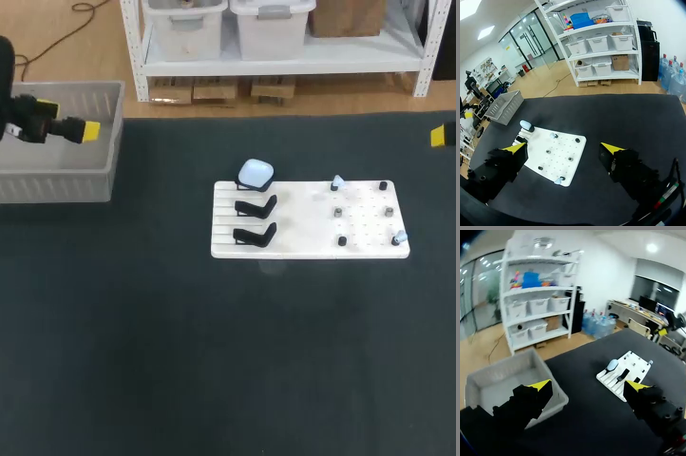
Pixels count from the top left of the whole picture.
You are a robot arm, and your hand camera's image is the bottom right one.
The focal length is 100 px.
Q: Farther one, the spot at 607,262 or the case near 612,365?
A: spot at 607,262
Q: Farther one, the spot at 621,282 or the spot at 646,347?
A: spot at 621,282
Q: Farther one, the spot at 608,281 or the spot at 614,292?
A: spot at 614,292
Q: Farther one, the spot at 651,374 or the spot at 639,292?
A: spot at 639,292
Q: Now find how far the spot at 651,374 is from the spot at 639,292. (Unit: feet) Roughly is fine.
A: 10
